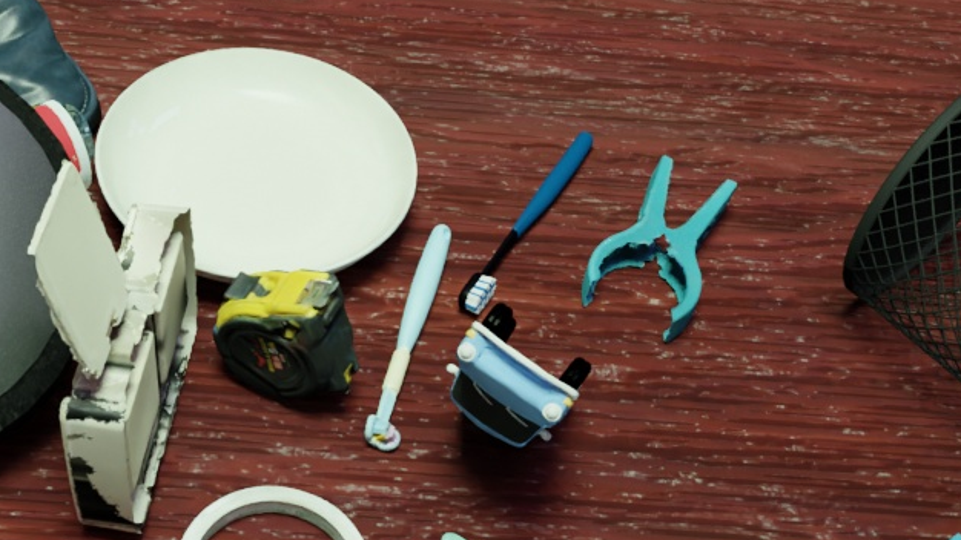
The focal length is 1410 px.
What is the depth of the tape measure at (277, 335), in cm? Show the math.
Edges: (213, 335), (353, 335)
Actual span: about 7.1 cm
Span in pixels = 353 - 213 = 140 px
Distance = focal length * actual span / span in pixels = 1410 * 7.1 / 140 = 71.5 cm
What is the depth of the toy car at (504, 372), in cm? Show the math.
Edges: (460, 342), (566, 418)
Actual span: about 6.3 cm
Span in pixels = sqrt((566 - 460)^2 + (418 - 342)^2) = 130 px
Distance = focal length * actual span / span in pixels = 1410 * 6.3 / 130 = 68.3 cm
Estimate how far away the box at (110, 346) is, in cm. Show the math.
Edges: (73, 166), (113, 529)
Actual span: about 16.9 cm
Span in pixels = sqrt((113 - 73)^2 + (529 - 166)^2) = 365 px
Distance = focal length * actual span / span in pixels = 1410 * 16.9 / 365 = 65.3 cm
